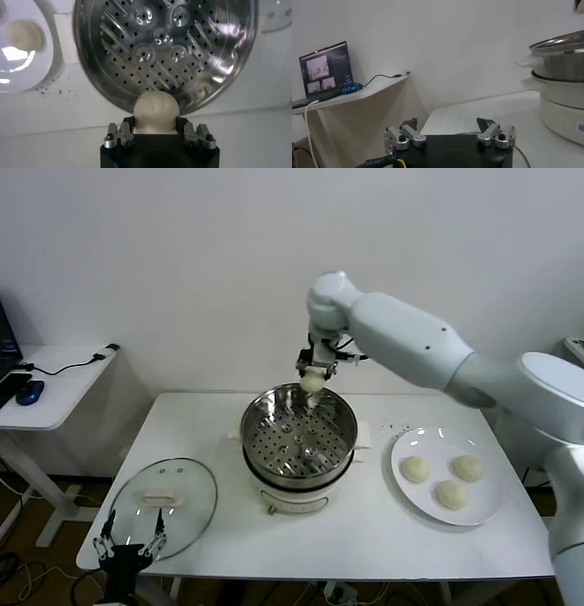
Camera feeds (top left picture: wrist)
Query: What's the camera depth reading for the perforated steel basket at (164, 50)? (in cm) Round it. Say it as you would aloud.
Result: Thirty-two centimetres
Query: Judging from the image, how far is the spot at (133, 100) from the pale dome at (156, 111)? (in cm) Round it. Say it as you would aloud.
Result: Ten centimetres
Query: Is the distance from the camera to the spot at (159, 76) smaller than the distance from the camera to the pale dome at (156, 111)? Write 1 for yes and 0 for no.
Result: 0
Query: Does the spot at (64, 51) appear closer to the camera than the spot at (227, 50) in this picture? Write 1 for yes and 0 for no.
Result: 1
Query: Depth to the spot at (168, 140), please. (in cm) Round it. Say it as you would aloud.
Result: Sixteen centimetres
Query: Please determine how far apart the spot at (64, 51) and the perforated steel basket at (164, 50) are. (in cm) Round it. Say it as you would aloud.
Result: Nineteen centimetres
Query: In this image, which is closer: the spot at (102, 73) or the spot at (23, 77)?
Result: The spot at (102, 73)
